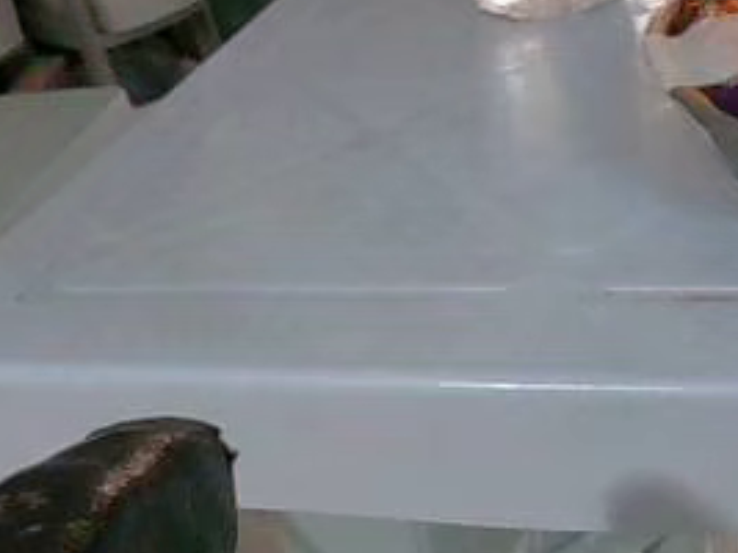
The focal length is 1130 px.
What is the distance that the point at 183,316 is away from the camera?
28.5cm

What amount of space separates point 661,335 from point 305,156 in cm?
16.2

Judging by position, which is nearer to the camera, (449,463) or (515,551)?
(449,463)

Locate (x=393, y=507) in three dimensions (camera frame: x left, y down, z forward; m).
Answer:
(-0.006, 0.053, 0.255)

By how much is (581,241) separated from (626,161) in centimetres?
5.0

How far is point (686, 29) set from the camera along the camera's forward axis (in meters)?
0.315

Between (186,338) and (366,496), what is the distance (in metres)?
0.058

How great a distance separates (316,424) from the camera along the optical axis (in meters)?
0.252

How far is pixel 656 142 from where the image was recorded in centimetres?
32.9

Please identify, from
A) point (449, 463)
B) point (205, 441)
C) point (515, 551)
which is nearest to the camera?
point (205, 441)

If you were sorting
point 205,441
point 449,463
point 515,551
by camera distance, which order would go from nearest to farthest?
point 205,441 → point 449,463 → point 515,551

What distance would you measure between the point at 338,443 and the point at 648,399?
0.232 ft

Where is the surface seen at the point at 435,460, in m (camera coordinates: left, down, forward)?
(-0.015, 0.040, 0.245)

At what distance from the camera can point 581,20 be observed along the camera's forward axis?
43.9 centimetres

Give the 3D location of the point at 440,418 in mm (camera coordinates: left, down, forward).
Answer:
(-16, 30, 240)

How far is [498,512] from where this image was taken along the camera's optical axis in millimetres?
246

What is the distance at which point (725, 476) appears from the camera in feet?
0.729

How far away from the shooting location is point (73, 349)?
0.282 m

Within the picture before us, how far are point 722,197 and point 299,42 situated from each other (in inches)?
9.38

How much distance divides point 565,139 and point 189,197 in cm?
11.5

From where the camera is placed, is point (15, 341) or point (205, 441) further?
point (15, 341)

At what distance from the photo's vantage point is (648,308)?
24.7 centimetres

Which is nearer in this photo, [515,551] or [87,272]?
[87,272]
